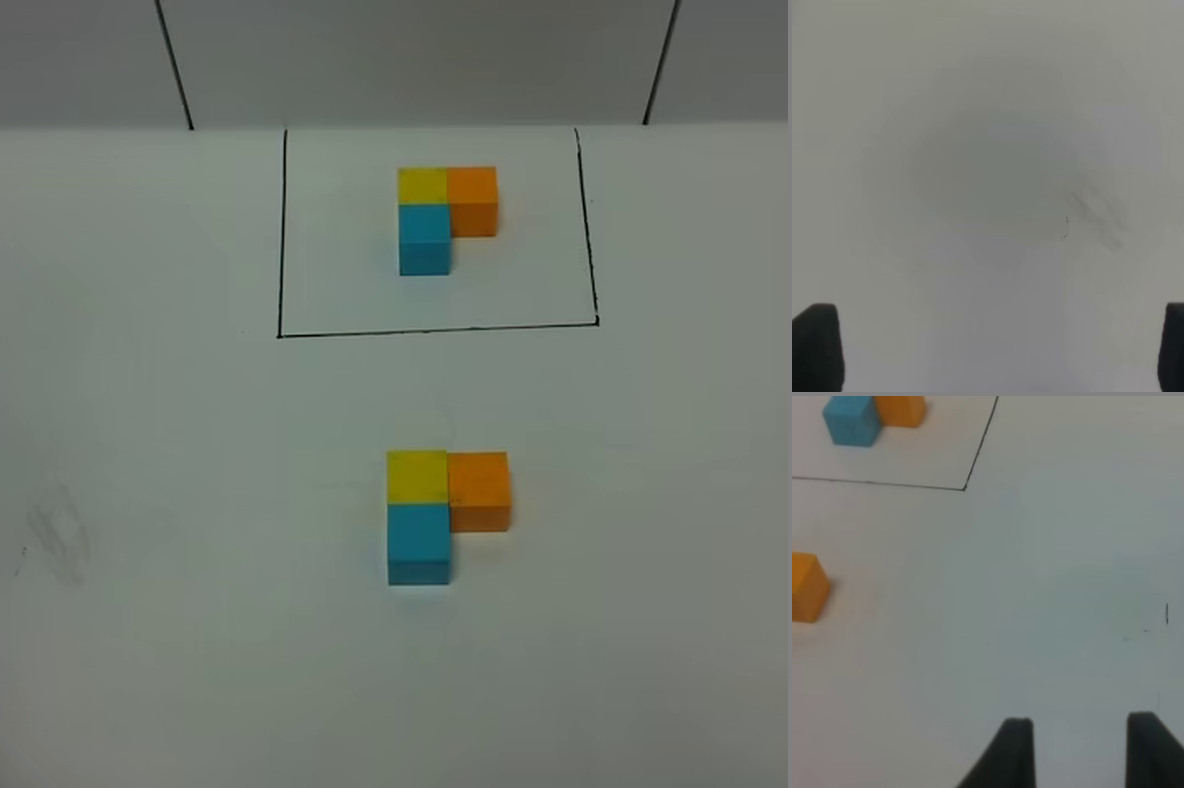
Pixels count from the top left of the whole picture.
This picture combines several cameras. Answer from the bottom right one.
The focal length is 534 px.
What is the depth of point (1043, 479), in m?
0.55
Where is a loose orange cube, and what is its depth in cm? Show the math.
Position in the image: (800, 585)
Opposite edges: (802, 552), (802, 622)
Size in pixels = 622 - 552 = 70 px
True size ≈ 5.5 cm
Distance from the camera = focal length · true size / size in pixels = 534 · 5.5 / 70 = 42.0 cm
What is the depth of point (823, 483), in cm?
53.6
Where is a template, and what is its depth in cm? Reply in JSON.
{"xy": [924, 462], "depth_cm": 55.8}
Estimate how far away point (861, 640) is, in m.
0.42
